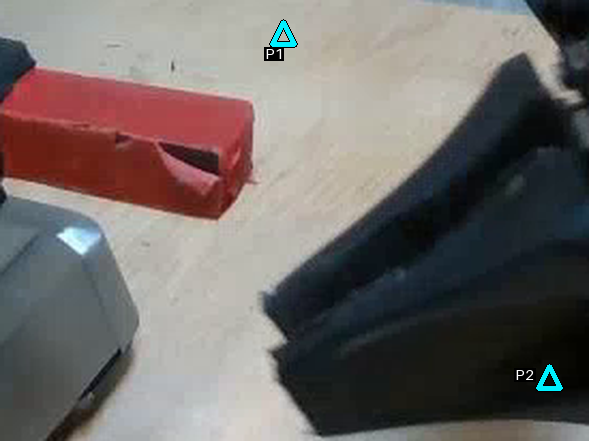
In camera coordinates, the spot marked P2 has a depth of 24.5 cm.
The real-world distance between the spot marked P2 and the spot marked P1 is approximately 39.8 cm.
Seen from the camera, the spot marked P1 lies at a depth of 62.1 cm.
